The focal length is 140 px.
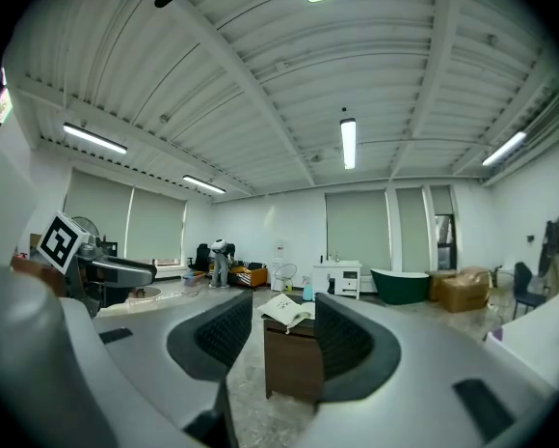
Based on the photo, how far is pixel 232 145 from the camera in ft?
7.438

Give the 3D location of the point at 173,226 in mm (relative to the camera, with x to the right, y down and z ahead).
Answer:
(-3321, 75, 3966)

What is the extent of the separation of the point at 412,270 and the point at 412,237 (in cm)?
76.7

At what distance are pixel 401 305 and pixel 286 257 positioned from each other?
2.776 meters

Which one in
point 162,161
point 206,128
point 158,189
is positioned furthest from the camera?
point 158,189

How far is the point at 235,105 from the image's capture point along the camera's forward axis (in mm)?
1472

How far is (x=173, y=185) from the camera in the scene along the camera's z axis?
149.54 inches

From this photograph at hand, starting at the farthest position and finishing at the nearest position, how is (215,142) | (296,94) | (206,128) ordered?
1. (215,142)
2. (206,128)
3. (296,94)

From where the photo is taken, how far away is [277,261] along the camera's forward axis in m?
3.561

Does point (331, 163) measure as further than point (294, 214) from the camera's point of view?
No

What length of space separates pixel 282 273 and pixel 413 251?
3.182 metres

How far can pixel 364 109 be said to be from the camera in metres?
1.404

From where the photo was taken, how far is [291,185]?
147.53 inches

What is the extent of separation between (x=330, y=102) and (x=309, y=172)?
5.431 feet

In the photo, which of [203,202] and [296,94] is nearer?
[296,94]

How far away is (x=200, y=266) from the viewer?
436.8 cm

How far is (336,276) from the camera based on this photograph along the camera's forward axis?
2743 mm

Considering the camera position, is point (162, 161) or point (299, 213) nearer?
point (162, 161)

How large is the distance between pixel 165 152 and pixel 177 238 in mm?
3023

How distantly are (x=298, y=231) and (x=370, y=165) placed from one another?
90.68 inches

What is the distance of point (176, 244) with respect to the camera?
159.98 inches

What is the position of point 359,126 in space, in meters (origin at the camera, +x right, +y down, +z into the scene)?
(1.139, -1.409, 1.704)

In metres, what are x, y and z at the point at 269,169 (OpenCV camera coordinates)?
(-0.227, -1.216, 3.130)
